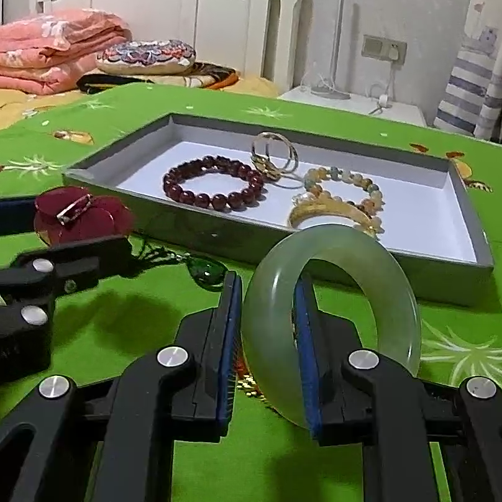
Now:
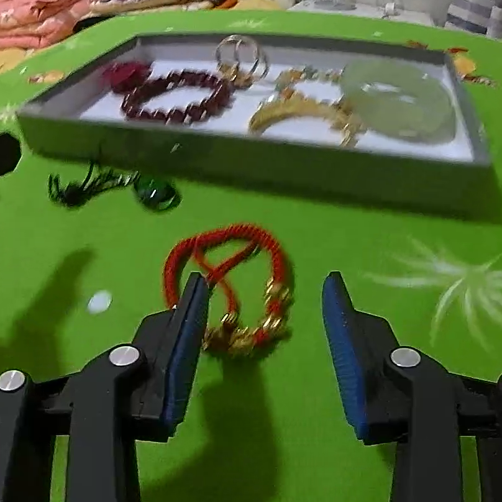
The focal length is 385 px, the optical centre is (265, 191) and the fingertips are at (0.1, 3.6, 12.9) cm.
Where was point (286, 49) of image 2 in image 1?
[311, 147]
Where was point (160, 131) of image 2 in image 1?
[206, 215]
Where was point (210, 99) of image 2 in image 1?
[248, 190]
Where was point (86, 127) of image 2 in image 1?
[136, 202]
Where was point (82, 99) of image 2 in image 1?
[119, 169]
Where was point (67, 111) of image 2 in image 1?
[106, 179]
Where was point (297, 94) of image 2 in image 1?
[326, 193]
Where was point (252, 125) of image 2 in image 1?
[290, 219]
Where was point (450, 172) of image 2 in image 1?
[459, 271]
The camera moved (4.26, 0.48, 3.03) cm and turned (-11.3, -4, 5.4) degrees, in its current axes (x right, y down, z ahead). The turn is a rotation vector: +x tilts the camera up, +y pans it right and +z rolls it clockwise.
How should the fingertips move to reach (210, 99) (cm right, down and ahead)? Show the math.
Match in image 1: (248, 190)
Lens distortion: small
Corrected for the turn = (248, 190) rotated by (11.3, 4, -5.4) degrees = (271, 114)
Shift in x = 271 - 210 = 61 px
Pixels from centre = 271 - 265 = 6 px
Depth = (focal length · move right - pixels from centre · move ahead) / shift = (385 · 4.26 - 6 · 3.03) / 61 = (1640.1 - 18.18) / 61 = 1621.92 / 61 = 26.6 cm
Right of the camera ≈ -3.9 cm
Down from the camera ≈ -6.5 cm
From the fingertips = (right, down, depth) - fingertips = (-3.9, -6.5, 26.6) - (0.1, 3.6, 12.9) = (-4.0, -10.1, 13.7) cm
Between the fingers? no
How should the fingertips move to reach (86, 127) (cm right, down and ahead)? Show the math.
Match in image 1: (136, 202)
Lens distortion: too large to triangulate
Depth ≈ 20.5 cm
Right of the camera ≈ -10.4 cm
Down from the camera ≈ -3.7 cm
From the fingertips = (right, down, depth) - fingertips = (-10.4, -3.7, 20.5) - (0.1, 3.6, 12.9) = (-10.5, -7.3, 7.6) cm
Between the fingers? no
